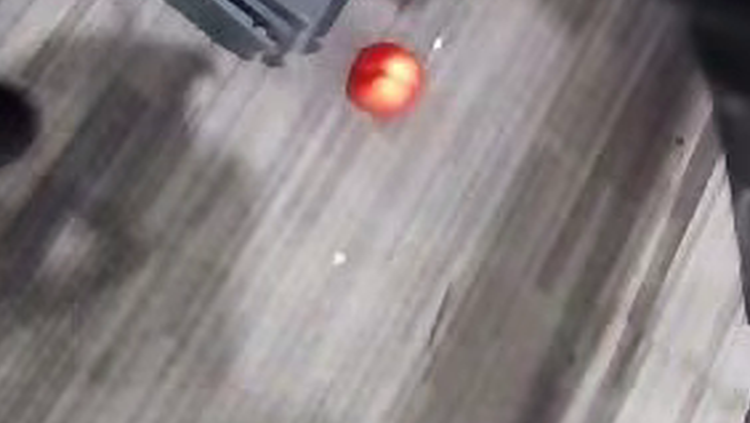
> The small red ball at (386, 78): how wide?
About 5.9 cm
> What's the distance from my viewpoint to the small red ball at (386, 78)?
About 64.4 cm
